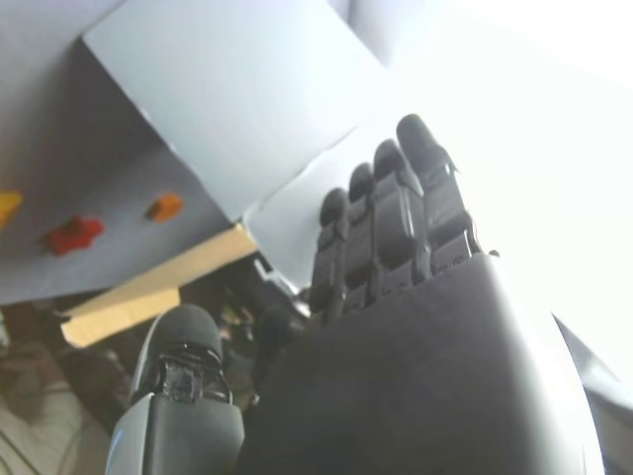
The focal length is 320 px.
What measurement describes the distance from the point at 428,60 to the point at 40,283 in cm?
58.3

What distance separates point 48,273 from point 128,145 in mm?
246

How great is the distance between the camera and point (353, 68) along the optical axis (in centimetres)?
21.7

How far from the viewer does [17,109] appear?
0.729 feet

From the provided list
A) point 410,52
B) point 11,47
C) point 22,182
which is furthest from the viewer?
point 410,52

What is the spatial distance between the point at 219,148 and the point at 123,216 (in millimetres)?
326

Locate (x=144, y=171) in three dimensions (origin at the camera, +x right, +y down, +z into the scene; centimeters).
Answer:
(-23.4, -9.8, 39.3)

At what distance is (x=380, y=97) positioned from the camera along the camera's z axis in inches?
8.50

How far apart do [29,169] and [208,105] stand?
0.637 ft

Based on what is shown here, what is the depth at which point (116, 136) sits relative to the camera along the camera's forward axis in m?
0.312

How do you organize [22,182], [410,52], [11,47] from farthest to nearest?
[410,52] → [22,182] → [11,47]

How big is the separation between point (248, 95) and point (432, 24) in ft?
0.803

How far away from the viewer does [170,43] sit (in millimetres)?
211

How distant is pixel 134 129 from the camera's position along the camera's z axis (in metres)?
0.322

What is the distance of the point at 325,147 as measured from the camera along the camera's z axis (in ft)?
0.687

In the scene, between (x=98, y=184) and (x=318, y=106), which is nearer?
(x=318, y=106)

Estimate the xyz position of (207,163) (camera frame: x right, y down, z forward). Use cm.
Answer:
(-8.3, -5.6, 20.7)

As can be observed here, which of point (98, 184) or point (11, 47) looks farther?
point (98, 184)

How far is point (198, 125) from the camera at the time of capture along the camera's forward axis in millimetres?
208

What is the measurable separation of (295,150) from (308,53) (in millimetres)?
68

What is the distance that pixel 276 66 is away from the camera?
0.214 m

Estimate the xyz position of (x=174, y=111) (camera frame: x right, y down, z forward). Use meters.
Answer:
(-0.105, -0.090, 0.208)

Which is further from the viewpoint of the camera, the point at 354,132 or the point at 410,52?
the point at 410,52
